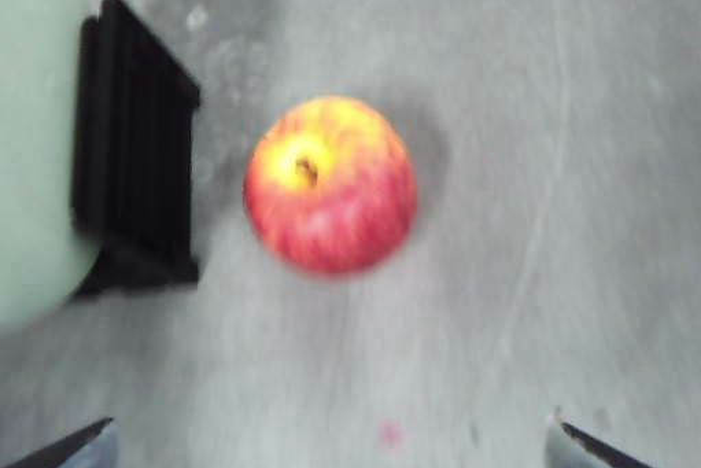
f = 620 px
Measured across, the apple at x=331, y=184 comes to 0.072 m.
